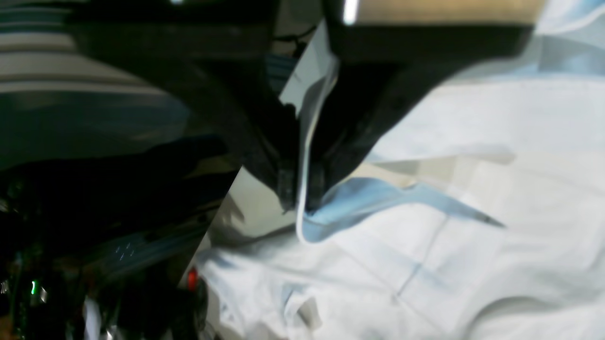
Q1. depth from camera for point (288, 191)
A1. 9.8 centimetres

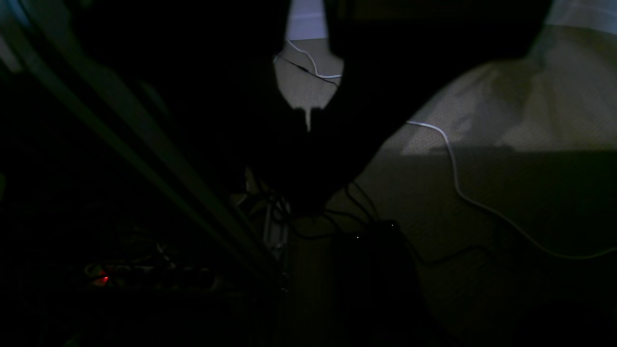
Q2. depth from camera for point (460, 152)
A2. 66.4 centimetres

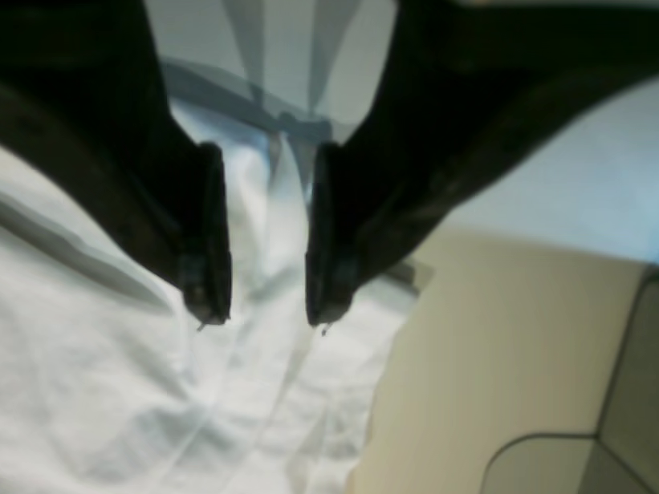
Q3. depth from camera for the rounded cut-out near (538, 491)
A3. 30.6 centimetres

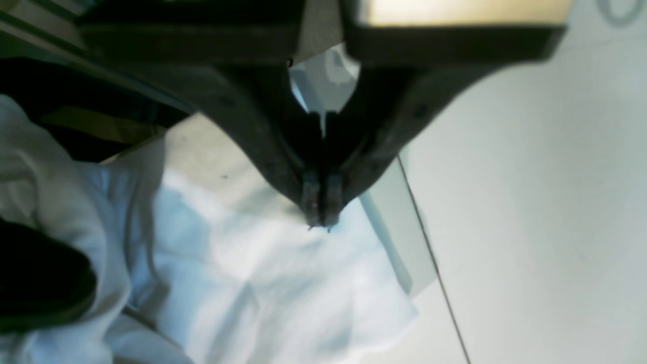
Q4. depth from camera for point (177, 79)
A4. 5.0 centimetres

